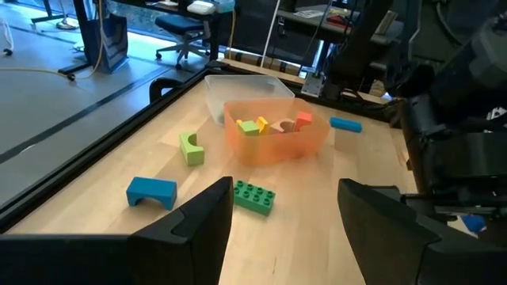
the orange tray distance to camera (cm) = 45.2
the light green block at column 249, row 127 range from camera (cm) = 47.6
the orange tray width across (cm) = 19.5
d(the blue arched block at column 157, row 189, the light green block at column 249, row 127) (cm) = 19.8
